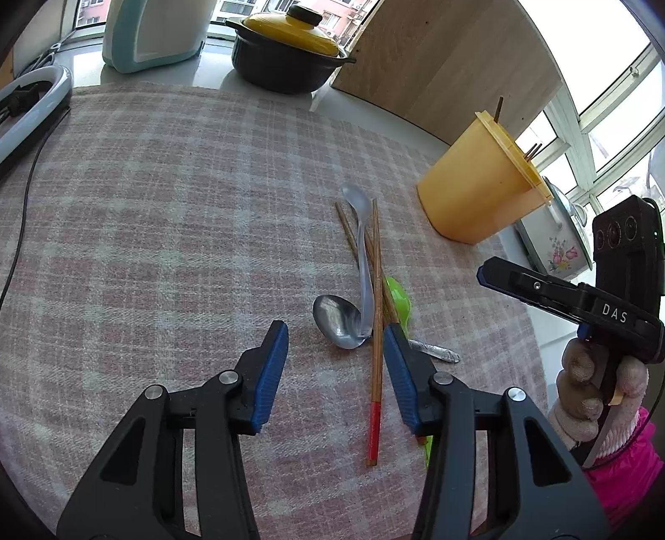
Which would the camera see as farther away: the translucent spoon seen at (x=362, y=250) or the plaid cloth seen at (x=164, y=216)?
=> translucent spoon
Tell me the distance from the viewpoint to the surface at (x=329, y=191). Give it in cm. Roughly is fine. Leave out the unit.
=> 23
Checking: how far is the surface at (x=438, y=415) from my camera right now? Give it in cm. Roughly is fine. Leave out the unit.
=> 7
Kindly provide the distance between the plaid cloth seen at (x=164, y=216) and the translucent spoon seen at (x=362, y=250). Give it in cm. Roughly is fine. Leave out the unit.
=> 16
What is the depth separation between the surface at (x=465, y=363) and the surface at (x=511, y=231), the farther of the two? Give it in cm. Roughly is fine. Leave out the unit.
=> 27
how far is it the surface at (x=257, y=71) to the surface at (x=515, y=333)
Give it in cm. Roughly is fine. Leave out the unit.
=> 50
